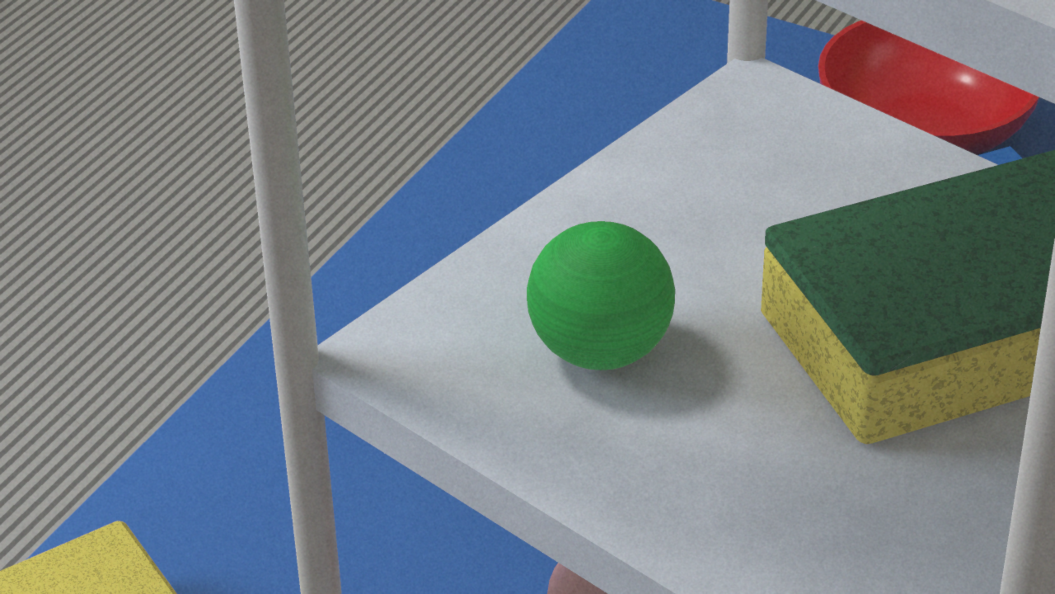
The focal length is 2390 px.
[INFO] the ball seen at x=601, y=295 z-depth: 66.6 cm
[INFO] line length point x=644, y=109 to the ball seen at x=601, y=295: 53.5 cm
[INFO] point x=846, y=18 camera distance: 246.8 cm
